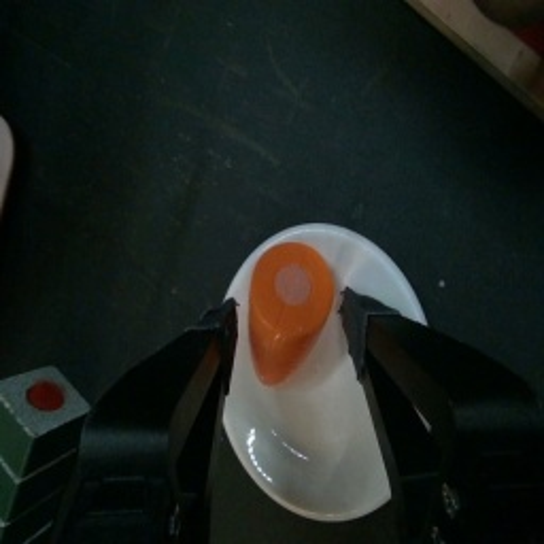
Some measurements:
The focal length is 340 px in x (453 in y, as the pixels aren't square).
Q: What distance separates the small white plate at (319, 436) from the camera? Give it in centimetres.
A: 15.0 centimeters.
